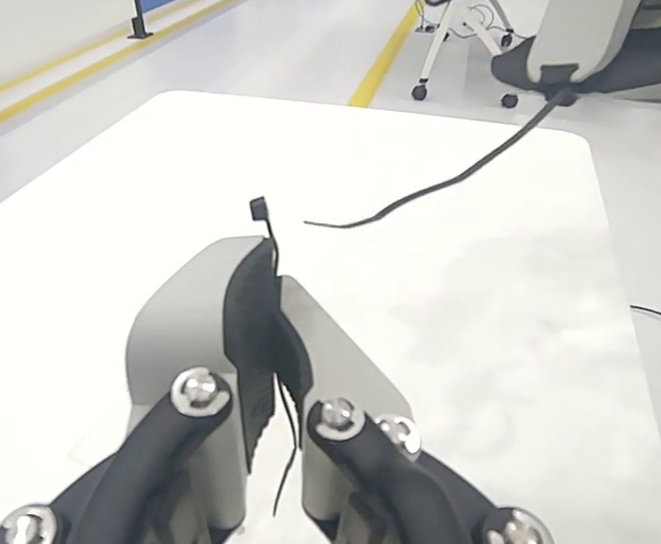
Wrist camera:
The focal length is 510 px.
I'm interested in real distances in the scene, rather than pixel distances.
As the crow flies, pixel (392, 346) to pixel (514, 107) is 84.6 inches.
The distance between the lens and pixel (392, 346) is 14.7 inches.
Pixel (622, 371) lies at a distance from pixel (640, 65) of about 10.9 inches.
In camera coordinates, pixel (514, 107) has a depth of 88.8 inches.
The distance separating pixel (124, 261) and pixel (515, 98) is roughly 85.4 inches.
